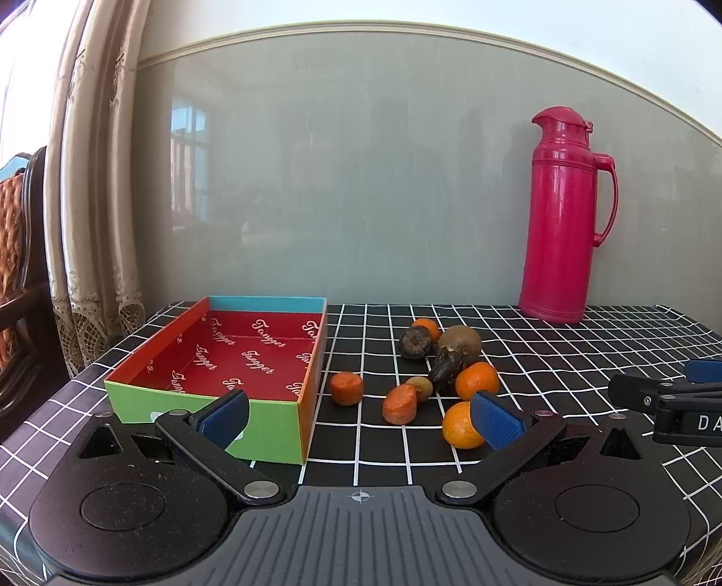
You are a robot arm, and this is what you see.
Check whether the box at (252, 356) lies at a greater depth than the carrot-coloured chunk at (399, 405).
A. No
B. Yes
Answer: B. Yes
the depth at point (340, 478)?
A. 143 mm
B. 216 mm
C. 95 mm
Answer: B. 216 mm
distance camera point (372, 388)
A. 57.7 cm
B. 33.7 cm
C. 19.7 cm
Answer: B. 33.7 cm
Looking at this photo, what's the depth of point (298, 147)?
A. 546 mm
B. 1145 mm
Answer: A. 546 mm
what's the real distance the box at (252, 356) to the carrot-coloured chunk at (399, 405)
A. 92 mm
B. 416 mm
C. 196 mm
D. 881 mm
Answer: C. 196 mm
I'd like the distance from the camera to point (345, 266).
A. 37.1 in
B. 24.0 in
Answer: B. 24.0 in
